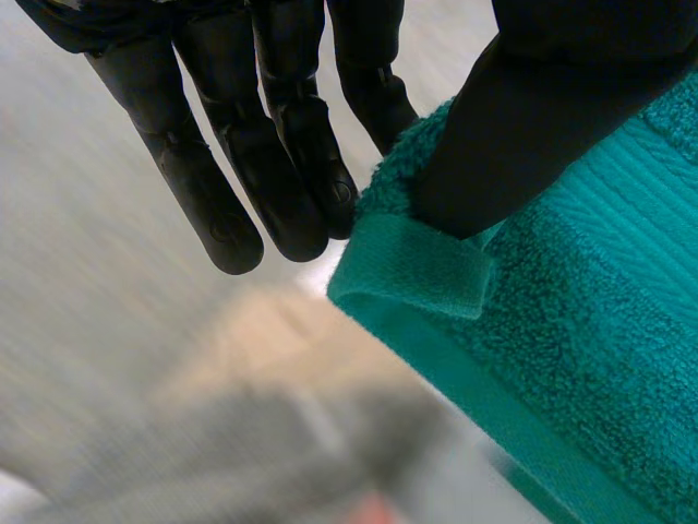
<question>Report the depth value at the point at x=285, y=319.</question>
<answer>46.3 centimetres</answer>
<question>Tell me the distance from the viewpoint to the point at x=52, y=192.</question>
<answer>50.8 centimetres</answer>
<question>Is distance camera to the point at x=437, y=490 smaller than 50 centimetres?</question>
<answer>yes</answer>
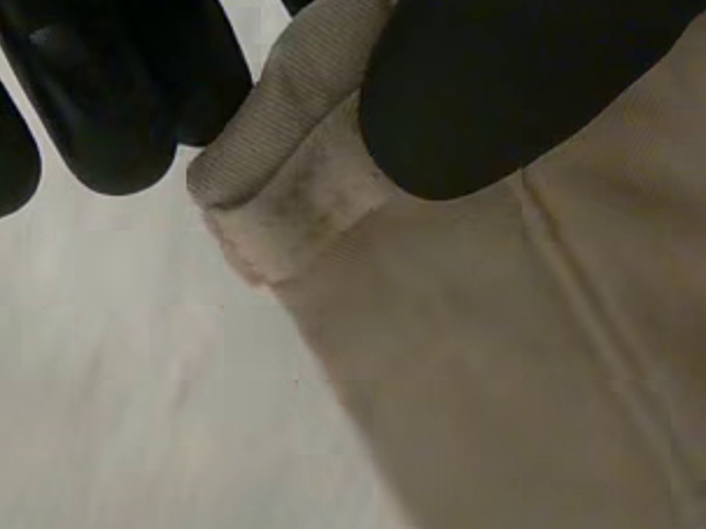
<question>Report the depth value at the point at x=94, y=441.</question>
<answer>58.8 centimetres</answer>
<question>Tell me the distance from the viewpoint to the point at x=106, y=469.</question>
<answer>58.3 centimetres</answer>
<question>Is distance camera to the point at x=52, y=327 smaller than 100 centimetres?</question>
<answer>yes</answer>
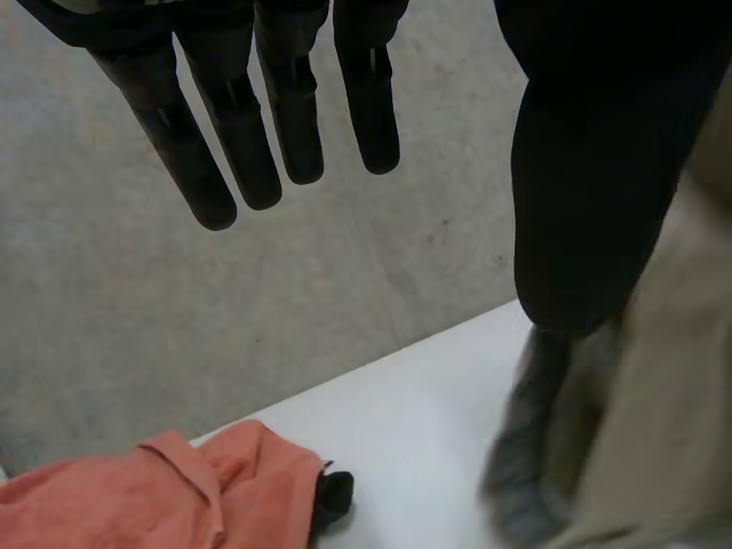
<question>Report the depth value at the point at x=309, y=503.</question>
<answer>31.2 centimetres</answer>
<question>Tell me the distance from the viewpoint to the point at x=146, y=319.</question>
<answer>62.3 centimetres</answer>
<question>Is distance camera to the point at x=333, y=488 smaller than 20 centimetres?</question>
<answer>no</answer>
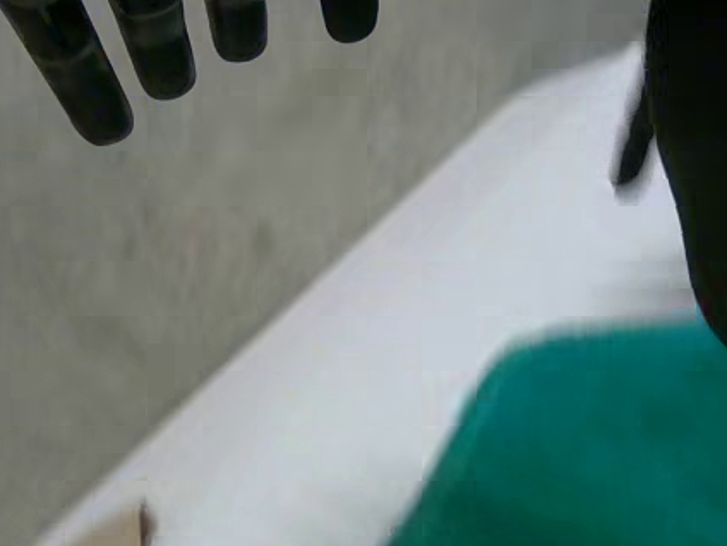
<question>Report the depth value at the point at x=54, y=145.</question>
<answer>59.9 centimetres</answer>
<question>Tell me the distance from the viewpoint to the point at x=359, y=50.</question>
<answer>78.6 centimetres</answer>
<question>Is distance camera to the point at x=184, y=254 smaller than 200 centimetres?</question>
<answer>yes</answer>
